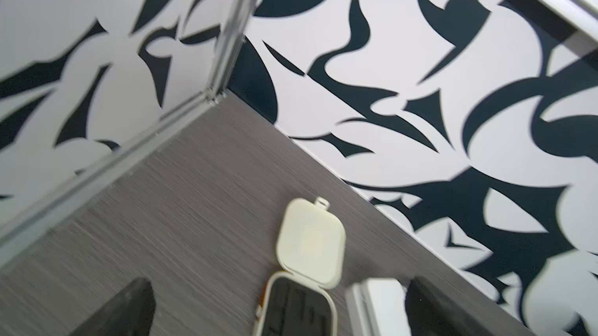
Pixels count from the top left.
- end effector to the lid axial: 24 centimeters.
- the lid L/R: Right.
